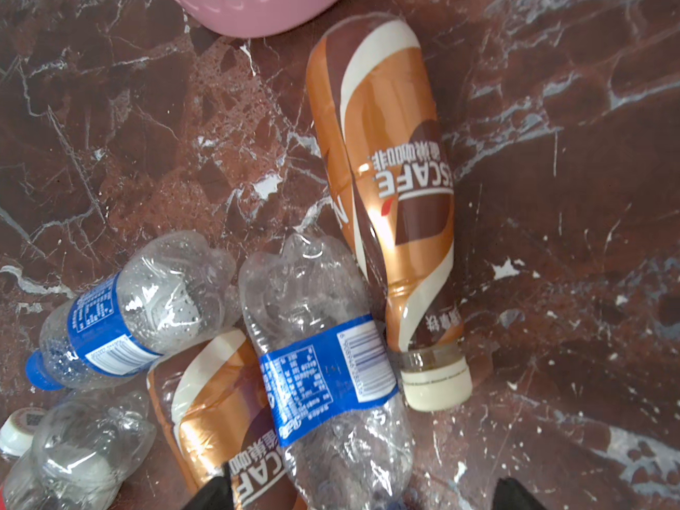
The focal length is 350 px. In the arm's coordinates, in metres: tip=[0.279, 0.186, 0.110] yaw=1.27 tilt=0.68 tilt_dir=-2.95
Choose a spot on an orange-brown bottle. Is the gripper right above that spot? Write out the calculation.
Orange-brown bottle: pixel (368, 84)
Going straight down, the gripper lands at: (414, 425)
Error right in the image: about -0.006 m
Error up in the image: about 0.137 m
Image right, in the arm's axes = (cos(yaw), sin(yaw)) = (cos(1.27), sin(1.27)) = (0.296, 0.955)
Image up, in the arm's axes = (-sin(yaw), cos(yaw)) = (-0.955, 0.296)
Move = error right * image right + error up * image up = -0.006 * (0.296, 0.955) + 0.137 * (-0.955, 0.296) = (-0.133, 0.035) m
New position = tip + move = (0.279, 0.186) + (-0.133, 0.035) = (0.146, 0.221) m
Distance to move = sqrt((-0.133)^2 + 0.035^2) = 0.138 m
Lined up (within 0.02 m)? 0.138 >= 0.02, so no
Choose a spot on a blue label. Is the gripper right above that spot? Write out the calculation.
Blue label: pixel (106, 345)
Going straight down, the gripper lands at: (414, 425)
Error right in the image: about -0.164 m
Error up in the image: about 0.037 m
Image right, in the arm's axes = (cos(yaw), sin(yaw)) = (cos(1.27), sin(1.27)) = (0.296, 0.955)
Image up, in the arm's axes = (-sin(yaw), cos(yaw)) = (-0.955, 0.296)
Move = error right * image right + error up * image up = -0.164 * (0.296, 0.955) + 0.037 * (-0.955, 0.296) = (-0.084, -0.146) m
New position = tip + move = (0.279, 0.186) + (-0.084, -0.146) = (0.195, 0.040) m
Distance to move = sqrt((-0.084)^2 + (-0.146)^2) = 0.168 m
Lined up (within 0.02 m)? 0.168 >= 0.02, so no
